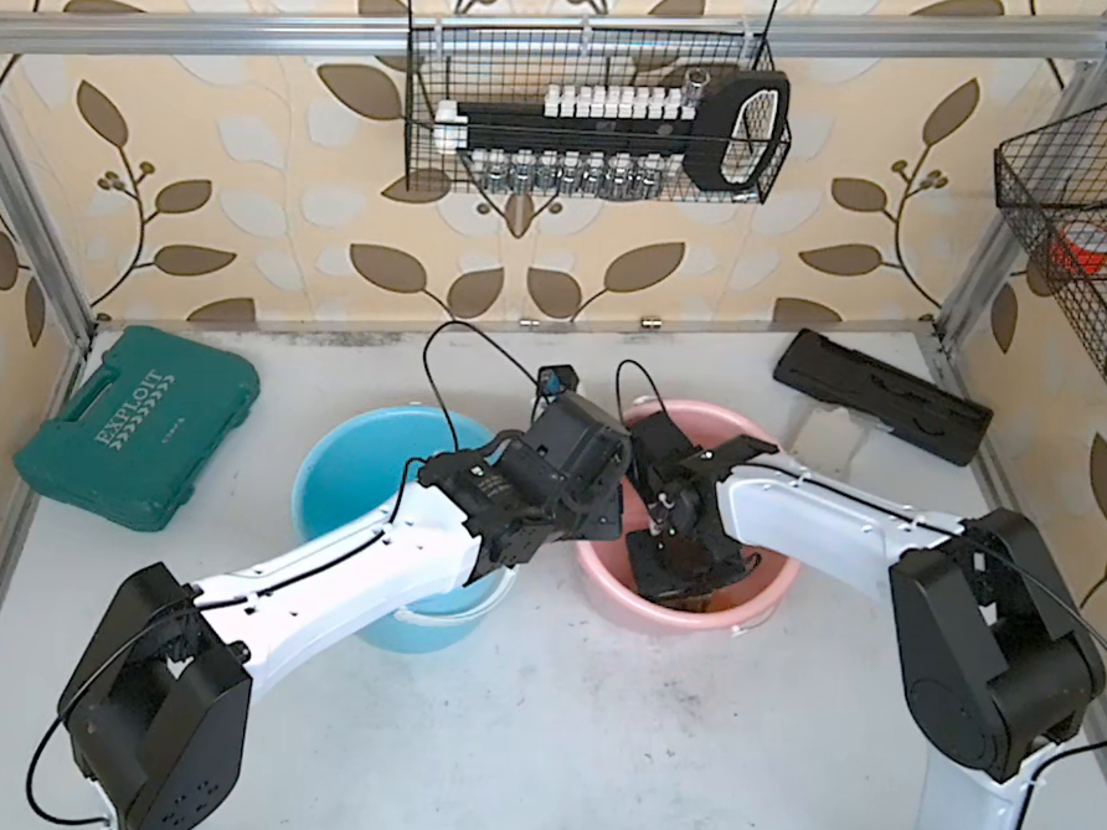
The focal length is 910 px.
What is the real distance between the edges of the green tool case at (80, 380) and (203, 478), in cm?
22.1
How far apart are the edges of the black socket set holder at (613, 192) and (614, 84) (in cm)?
10.4
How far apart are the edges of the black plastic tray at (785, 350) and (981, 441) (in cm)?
24.8
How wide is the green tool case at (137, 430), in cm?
24.7
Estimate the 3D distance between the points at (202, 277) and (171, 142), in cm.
20.7
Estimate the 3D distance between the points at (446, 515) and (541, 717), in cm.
40.4
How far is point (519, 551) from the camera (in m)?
0.62
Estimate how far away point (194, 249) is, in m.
1.15
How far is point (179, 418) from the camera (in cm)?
106.3
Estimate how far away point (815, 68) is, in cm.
97.6
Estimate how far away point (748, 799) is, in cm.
84.9
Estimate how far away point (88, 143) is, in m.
1.05
